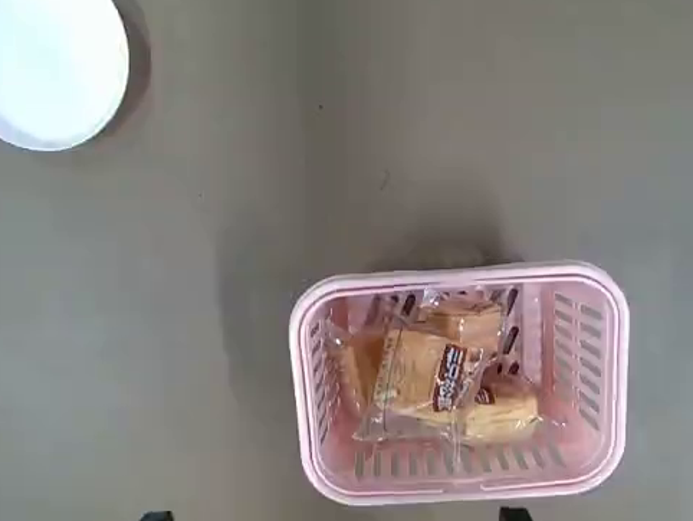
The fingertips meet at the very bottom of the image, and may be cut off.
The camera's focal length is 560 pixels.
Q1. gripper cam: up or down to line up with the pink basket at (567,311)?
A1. Up

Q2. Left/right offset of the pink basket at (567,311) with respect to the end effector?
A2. 0.192 metres right

